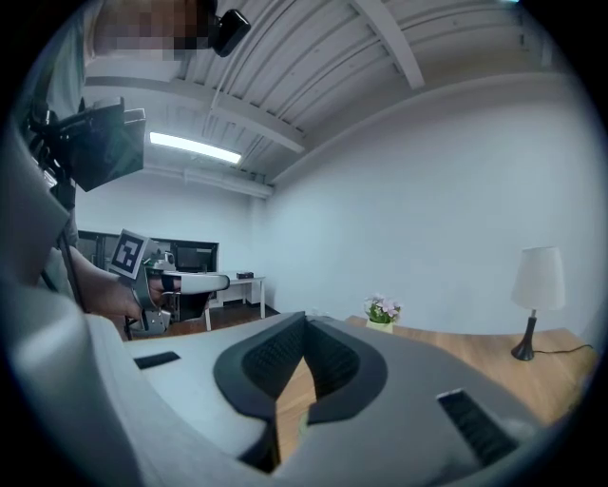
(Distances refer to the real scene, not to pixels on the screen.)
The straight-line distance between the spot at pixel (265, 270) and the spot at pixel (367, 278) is 7 ft.
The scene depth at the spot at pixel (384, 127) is 4 ft.
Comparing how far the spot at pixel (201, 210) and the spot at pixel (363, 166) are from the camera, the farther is the spot at pixel (201, 210).
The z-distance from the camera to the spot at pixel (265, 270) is 9 ft.
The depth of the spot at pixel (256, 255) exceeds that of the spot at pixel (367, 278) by 5 ft.
